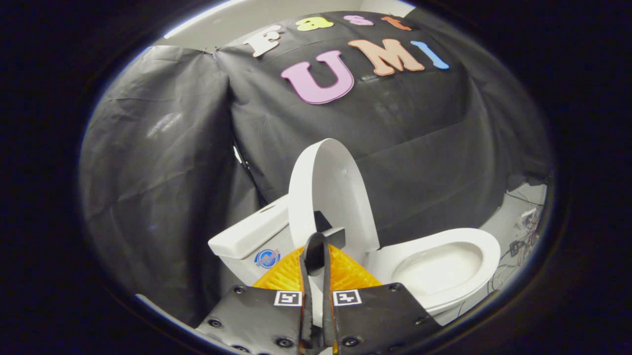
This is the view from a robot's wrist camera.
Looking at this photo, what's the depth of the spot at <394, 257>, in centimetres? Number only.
37.8

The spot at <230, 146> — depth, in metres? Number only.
0.597

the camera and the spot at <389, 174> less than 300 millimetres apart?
no

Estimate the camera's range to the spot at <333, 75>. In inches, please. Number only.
22.1

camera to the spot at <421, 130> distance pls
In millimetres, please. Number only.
576

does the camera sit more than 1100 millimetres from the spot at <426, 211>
no

